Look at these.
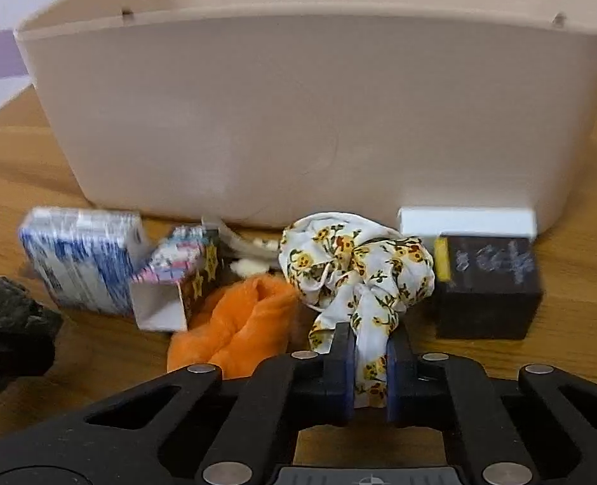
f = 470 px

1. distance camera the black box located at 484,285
16.7 centimetres
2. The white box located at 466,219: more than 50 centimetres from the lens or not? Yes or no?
no
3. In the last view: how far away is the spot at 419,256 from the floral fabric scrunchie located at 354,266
2.0 centimetres
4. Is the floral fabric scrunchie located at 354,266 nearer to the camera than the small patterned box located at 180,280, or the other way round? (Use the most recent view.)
the floral fabric scrunchie
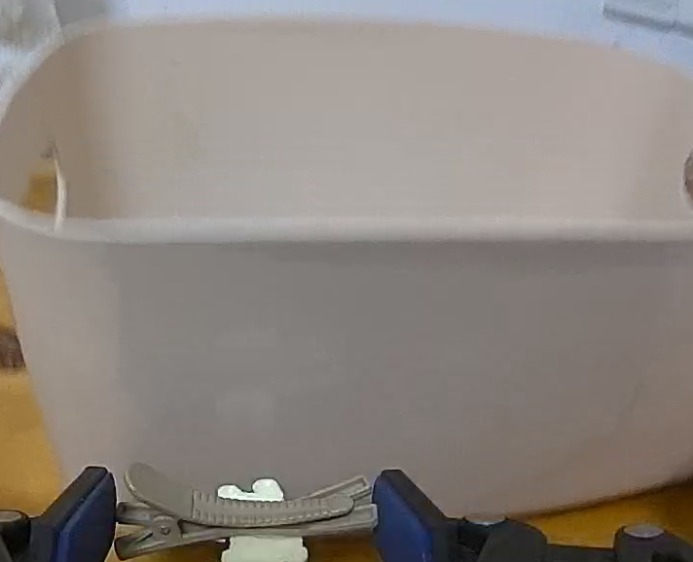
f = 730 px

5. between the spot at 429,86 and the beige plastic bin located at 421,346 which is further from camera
the spot at 429,86
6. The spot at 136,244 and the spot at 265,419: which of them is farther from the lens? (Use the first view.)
the spot at 136,244
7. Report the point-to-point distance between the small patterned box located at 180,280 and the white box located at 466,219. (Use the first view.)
11.9 centimetres
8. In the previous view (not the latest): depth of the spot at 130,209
25.4 centimetres
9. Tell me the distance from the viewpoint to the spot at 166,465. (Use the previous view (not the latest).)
6.5 centimetres
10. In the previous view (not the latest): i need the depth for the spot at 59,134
22.1 centimetres
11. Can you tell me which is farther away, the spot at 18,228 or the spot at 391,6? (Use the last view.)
the spot at 391,6
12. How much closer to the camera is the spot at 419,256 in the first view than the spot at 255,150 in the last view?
19.3 centimetres
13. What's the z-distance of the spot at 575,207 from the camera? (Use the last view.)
38.0 centimetres
